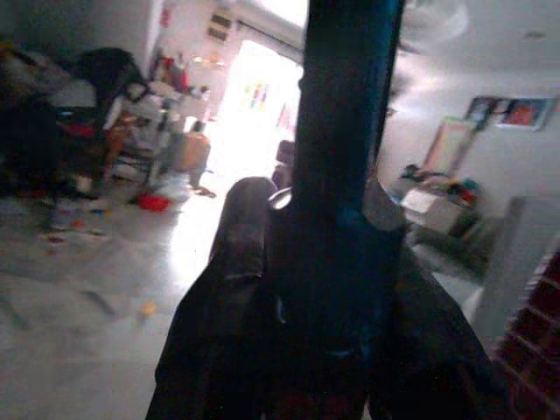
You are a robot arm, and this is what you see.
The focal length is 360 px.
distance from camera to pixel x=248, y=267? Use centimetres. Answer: The depth is 6.5 centimeters.
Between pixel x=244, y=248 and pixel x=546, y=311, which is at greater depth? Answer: Pixel x=546, y=311 is the farther one.
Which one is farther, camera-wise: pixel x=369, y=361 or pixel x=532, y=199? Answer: pixel x=532, y=199
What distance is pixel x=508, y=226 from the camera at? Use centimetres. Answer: Roughly 87.0 centimeters from the viewpoint.
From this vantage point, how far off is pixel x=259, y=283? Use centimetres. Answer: 6.3 centimeters from the camera.
